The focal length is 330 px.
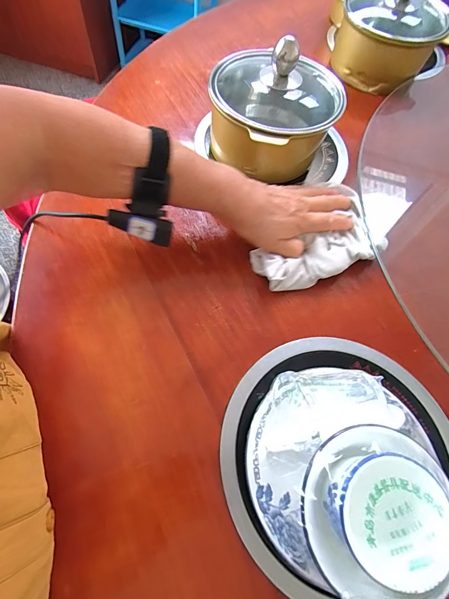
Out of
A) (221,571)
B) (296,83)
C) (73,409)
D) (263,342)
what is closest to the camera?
(221,571)

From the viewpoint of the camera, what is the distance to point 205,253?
0.381 m

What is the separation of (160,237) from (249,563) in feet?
0.965

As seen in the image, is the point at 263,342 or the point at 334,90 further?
the point at 334,90

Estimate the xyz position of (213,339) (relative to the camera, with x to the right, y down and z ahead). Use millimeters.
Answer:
(-12, 41, 340)

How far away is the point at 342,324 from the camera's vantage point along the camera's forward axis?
36.0 centimetres

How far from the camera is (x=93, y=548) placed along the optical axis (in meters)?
0.254

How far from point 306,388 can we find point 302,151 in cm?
30.9

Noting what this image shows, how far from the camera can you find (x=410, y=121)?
834 millimetres

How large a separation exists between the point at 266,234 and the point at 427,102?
0.752 m

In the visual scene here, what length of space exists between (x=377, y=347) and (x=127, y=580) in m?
0.301

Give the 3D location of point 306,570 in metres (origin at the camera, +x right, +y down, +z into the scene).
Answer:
(0.058, 0.194, 0.245)

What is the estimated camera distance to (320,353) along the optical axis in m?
0.343

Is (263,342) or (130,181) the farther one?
(263,342)

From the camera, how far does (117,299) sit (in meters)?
0.346

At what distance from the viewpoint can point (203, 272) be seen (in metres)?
0.370

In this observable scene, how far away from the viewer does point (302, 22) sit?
2.192 ft

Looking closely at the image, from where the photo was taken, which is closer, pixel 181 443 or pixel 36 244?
pixel 181 443

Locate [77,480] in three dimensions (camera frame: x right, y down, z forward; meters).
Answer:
(-0.123, 0.150, 0.271)

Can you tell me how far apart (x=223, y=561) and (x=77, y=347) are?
219mm

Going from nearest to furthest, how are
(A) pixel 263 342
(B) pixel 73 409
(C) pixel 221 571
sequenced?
(C) pixel 221 571, (B) pixel 73 409, (A) pixel 263 342

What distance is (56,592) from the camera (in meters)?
0.239

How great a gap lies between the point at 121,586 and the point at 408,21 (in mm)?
872
